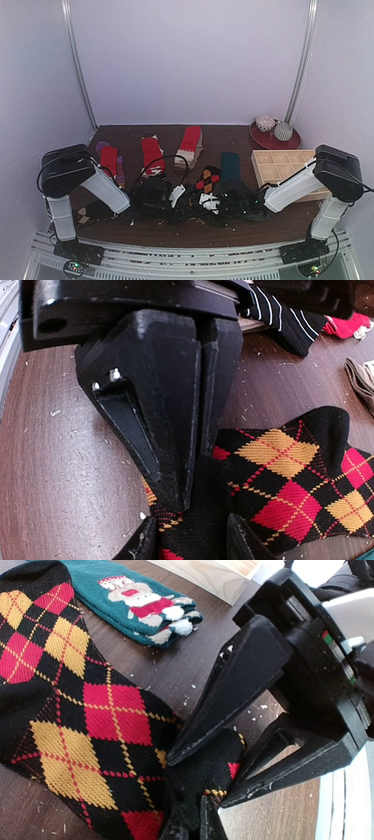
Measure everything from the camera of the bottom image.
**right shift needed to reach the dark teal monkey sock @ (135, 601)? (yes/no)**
no

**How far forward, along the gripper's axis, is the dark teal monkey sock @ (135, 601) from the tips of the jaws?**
Still 4.8 inches.

